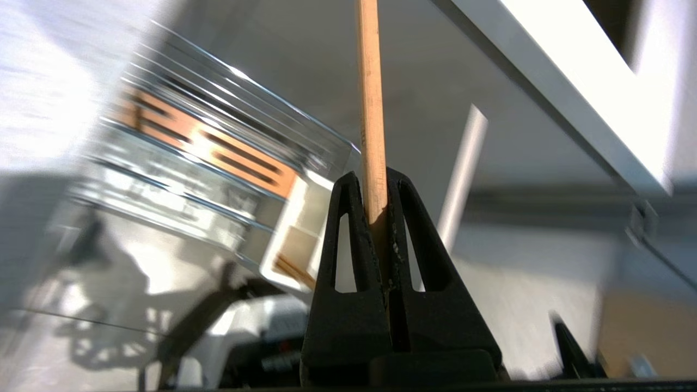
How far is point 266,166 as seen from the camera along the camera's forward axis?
46.3 cm

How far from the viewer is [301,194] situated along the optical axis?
0.486m

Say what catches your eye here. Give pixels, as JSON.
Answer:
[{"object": "chopstick", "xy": [372, 109]}]

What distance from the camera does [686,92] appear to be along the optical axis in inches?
20.35

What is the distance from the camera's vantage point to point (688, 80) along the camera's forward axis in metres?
0.524

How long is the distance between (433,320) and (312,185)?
427 mm

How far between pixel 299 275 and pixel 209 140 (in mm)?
210

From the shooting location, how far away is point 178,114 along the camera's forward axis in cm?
40.7

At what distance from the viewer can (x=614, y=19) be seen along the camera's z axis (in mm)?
487

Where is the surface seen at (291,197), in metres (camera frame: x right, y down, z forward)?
(-0.078, -0.004, 0.479)

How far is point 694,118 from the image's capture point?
503 millimetres

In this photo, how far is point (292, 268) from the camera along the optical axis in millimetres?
480

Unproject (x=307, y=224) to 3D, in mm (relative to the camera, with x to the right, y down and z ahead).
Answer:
(-57, 33, 493)
